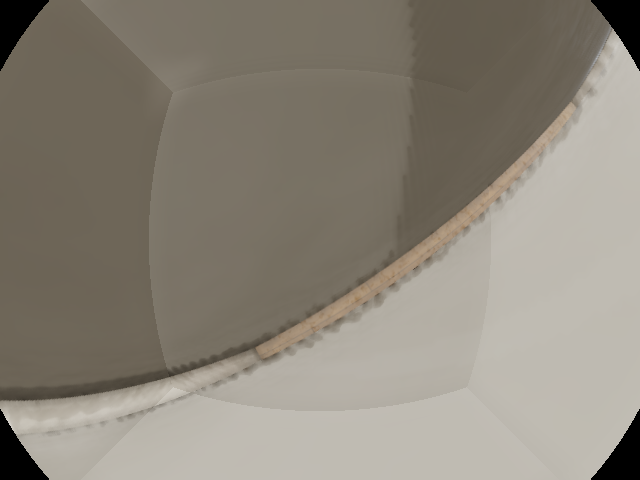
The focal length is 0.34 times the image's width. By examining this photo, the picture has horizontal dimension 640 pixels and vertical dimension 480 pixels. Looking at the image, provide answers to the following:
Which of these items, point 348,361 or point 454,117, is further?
point 454,117

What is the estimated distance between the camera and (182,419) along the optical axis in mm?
115

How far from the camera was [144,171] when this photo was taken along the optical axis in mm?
61

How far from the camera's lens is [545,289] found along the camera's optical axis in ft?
0.095

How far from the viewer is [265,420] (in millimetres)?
64

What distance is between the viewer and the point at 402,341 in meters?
0.079

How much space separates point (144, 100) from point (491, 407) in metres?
0.105

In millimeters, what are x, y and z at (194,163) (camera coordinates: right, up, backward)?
(-51, 31, -74)

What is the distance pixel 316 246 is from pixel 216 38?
0.214 metres

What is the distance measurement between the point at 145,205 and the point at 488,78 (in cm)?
26.4

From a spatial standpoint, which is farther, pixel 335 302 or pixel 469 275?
pixel 335 302

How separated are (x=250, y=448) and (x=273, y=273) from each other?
20.3 cm

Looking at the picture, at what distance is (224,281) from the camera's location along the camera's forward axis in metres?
0.185

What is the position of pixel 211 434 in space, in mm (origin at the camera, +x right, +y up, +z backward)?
(-50, -89, -62)

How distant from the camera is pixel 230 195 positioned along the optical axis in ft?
0.338

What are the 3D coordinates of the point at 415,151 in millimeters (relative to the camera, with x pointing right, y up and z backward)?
(85, 79, -170)

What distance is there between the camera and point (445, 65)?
88 millimetres

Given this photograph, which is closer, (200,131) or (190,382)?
(200,131)

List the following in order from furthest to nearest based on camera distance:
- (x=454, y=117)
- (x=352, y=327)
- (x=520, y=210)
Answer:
(x=352, y=327)
(x=454, y=117)
(x=520, y=210)

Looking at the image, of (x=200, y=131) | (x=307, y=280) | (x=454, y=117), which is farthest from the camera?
(x=307, y=280)

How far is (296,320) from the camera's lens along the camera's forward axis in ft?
3.273

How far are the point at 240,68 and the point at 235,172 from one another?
1.92 inches

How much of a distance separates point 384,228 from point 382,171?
19.1 centimetres
